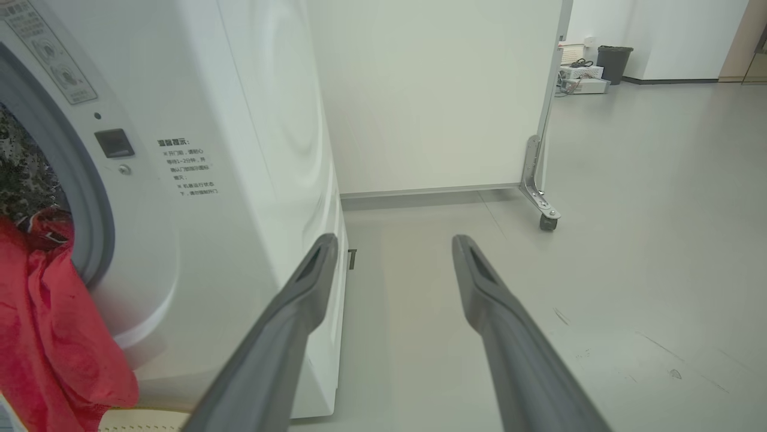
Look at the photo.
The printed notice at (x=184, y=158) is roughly 1.4 inches across.
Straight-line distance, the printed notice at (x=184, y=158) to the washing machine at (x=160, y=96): 1.6 inches.
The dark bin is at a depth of 120.2 inches.
